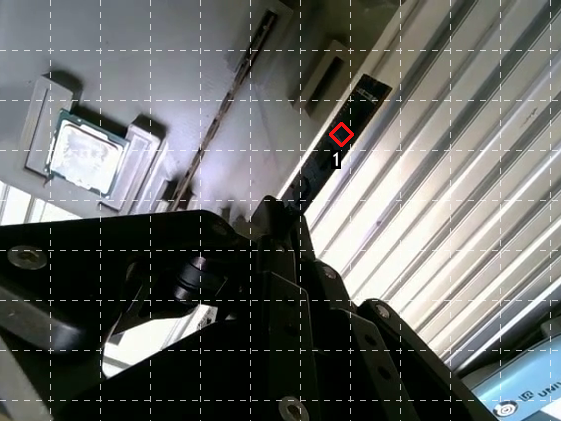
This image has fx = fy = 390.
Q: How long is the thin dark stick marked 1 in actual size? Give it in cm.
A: 5.4
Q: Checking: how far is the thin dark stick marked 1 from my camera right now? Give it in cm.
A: 13.5
